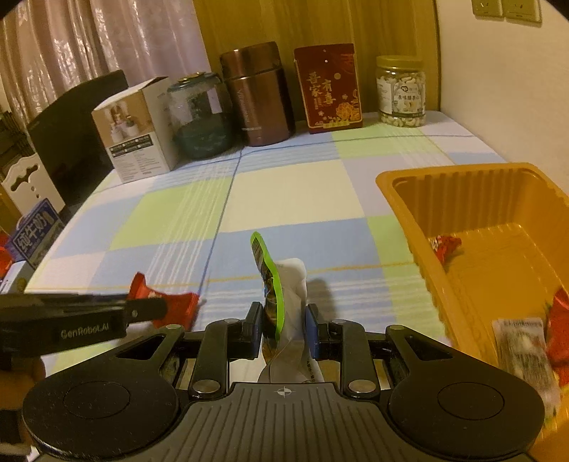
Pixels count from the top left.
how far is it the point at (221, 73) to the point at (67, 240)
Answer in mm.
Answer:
Looks like 449 mm.
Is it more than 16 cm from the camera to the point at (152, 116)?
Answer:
Yes
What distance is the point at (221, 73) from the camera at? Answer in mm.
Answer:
Approximately 450 mm.
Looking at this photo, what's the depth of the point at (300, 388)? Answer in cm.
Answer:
The camera is 5.7 cm from the point at (300, 388).
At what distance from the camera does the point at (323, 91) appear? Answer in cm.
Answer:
Roughly 41.2 cm from the viewpoint.
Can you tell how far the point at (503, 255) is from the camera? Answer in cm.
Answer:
I'd say 19.6 cm.
